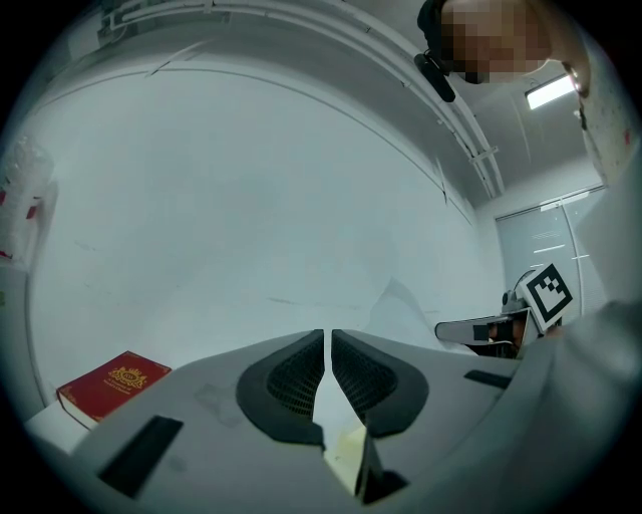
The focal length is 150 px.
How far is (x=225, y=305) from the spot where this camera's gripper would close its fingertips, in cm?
37.9

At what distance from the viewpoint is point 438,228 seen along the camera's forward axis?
960 millimetres

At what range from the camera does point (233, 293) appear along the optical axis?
1.229ft

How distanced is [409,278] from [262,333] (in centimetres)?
69.3

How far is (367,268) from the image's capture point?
23.10 inches

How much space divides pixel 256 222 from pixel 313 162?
0.35 meters

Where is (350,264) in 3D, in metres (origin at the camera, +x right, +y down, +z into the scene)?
(0.103, 0.029, 0.554)

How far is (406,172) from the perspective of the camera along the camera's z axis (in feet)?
2.96

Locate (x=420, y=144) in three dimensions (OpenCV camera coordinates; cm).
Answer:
(111.0, -127.9, 130.2)

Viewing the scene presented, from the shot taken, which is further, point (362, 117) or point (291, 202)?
point (362, 117)

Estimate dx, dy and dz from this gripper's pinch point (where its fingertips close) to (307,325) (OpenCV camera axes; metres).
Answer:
(-0.056, 0.163, 0.338)

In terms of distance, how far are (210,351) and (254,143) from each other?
71.1cm

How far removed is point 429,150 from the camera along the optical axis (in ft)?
4.56

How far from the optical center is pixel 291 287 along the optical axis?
44.8cm

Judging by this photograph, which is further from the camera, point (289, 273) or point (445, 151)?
point (445, 151)

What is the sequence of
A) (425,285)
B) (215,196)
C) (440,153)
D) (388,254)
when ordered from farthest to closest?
1. (440,153)
2. (425,285)
3. (388,254)
4. (215,196)

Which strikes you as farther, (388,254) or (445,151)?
(445,151)

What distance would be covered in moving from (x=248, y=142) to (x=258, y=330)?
25.79 inches

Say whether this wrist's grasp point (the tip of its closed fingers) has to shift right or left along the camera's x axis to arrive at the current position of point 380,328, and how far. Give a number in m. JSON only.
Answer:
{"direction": "right", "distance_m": 0.230}

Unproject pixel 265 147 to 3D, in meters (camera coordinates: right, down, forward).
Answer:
(-0.219, -0.419, 0.484)

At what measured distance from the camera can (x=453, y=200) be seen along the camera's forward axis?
4.324 feet

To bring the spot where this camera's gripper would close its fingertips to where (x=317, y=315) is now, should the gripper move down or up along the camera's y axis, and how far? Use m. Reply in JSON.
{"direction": "down", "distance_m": 0.137}

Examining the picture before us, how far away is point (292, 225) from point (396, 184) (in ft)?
2.33

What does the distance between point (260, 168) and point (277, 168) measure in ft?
0.20

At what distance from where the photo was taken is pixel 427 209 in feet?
3.05

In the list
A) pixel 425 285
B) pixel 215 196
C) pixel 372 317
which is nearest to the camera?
pixel 215 196

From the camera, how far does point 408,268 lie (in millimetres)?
705
